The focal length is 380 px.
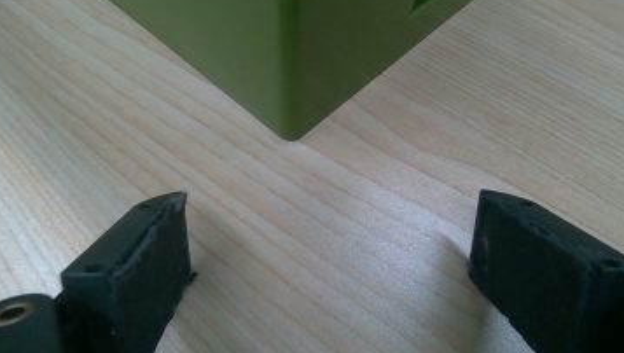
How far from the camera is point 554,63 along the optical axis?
196mm

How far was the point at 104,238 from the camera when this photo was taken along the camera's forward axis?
2.85 inches

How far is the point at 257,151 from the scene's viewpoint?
0.163 metres

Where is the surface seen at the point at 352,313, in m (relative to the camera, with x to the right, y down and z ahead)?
(0.014, 0.048, 0.131)

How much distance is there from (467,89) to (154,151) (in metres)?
0.147

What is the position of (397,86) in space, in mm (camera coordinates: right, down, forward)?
(41, -43, 184)

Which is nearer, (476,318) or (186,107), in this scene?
(476,318)

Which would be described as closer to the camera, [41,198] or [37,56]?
[41,198]

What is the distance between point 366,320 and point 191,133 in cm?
10.6

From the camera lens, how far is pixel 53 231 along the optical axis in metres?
0.142

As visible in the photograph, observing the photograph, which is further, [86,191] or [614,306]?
[86,191]

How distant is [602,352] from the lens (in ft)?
0.227

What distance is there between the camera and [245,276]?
0.136m

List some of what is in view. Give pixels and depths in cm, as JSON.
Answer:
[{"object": "green box", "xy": [296, 55], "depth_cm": 11.7}]

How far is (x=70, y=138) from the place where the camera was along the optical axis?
0.163m

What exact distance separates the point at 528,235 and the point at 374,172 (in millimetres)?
83

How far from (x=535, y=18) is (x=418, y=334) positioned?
0.606ft

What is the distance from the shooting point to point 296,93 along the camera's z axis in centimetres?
13.4
